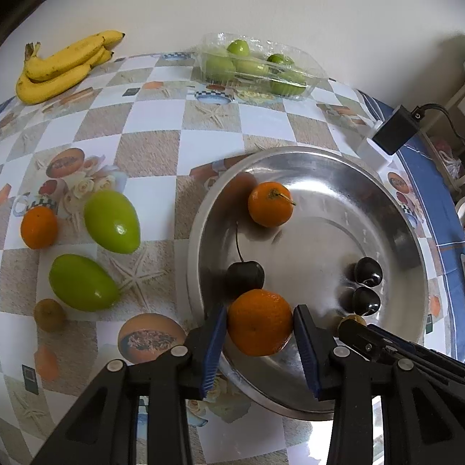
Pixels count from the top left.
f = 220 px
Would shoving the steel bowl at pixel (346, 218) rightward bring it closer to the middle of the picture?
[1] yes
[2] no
2

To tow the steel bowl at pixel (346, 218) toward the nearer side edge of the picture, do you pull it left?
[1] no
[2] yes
1

